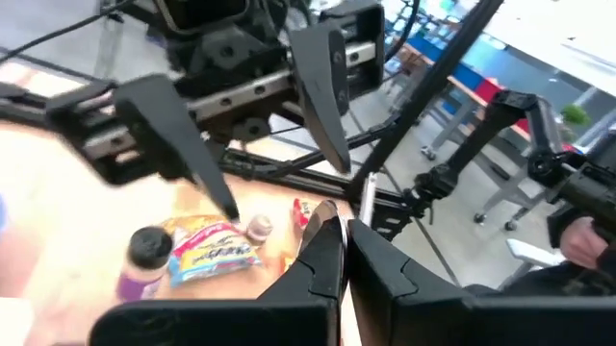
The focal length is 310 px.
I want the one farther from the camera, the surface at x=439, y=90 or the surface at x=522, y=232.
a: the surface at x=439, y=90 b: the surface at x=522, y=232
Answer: b
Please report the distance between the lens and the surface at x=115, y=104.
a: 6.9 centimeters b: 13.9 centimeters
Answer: b
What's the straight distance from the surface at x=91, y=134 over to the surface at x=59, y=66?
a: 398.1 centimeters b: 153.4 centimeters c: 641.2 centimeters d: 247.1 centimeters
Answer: d
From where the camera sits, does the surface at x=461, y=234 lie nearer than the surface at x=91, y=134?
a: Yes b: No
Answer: b
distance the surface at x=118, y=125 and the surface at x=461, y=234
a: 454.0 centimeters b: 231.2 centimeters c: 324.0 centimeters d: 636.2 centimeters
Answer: c
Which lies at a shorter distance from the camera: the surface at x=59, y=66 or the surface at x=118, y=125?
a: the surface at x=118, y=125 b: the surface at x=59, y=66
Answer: a
